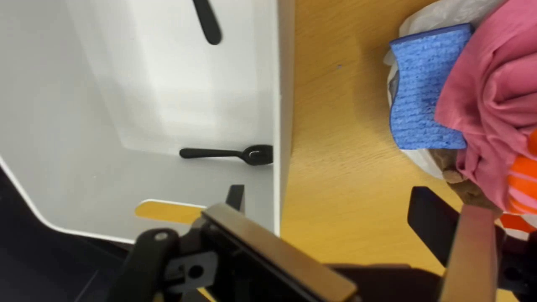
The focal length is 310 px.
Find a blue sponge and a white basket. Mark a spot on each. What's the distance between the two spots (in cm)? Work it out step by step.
Blue sponge: at (426, 50), depth: about 28.3 cm
White basket: at (123, 92), depth: about 42.9 cm
Difference in the image plane: about 34.7 cm
Depth difference = 42.9 - 28.3 = 14.6 cm
Straight-line distance = sqrt(difference in the image plane^2 + depth difference^2) = sqrt(34.7^2 + 14.6^2) = 37.6 cm
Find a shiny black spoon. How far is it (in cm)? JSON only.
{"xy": [256, 155], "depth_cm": 44.4}
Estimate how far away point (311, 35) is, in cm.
33.7
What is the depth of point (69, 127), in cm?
39.7
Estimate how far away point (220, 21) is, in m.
0.344
